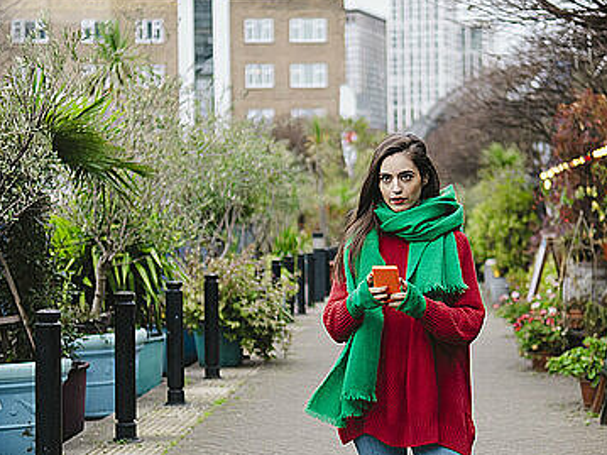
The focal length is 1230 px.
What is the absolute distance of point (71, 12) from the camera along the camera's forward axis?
118 ft

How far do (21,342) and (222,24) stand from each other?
60786mm

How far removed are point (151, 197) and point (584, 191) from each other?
498 centimetres

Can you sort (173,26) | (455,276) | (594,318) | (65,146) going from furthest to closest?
(173,26), (594,318), (65,146), (455,276)

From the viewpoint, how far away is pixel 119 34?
14.2 meters

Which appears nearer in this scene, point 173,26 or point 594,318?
point 594,318

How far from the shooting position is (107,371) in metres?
10.9

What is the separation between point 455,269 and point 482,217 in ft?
77.0

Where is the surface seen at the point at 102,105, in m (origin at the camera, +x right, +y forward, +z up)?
(-1.62, 10.03, 0.98)

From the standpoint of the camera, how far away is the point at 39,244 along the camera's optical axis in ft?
31.6

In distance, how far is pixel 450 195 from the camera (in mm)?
4406

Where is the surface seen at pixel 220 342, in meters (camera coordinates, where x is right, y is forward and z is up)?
(-1.00, 14.94, -1.39)

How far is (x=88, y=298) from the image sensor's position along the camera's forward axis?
13183 millimetres

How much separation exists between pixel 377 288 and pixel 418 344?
35 cm

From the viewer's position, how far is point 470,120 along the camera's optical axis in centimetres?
3552

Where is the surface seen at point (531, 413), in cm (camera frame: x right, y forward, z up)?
(202, 1082, -165)

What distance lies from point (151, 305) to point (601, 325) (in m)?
4.69

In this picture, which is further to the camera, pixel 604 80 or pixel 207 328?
pixel 604 80

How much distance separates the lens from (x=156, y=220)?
1257cm

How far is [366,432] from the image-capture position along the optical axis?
4286mm

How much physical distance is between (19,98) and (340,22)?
65.0m

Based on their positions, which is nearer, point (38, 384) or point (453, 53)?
point (38, 384)

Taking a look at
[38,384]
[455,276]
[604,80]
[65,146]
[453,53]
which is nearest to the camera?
[455,276]
